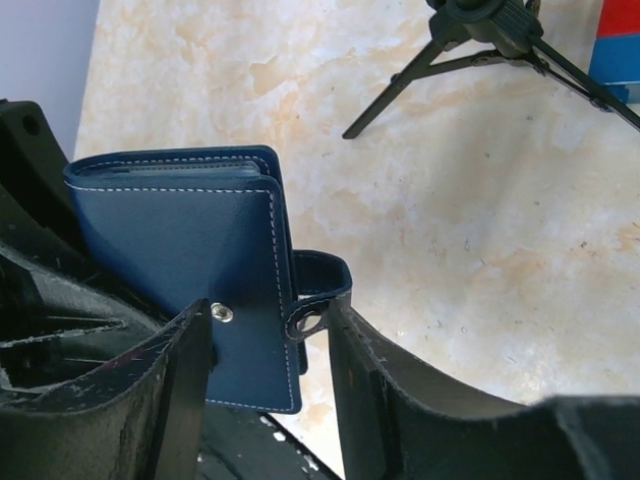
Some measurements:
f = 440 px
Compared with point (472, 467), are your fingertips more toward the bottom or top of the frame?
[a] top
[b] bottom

[a] top

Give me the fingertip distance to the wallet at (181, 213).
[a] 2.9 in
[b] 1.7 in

[b] 1.7 in

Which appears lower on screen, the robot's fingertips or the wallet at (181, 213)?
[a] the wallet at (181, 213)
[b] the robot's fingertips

[b] the robot's fingertips

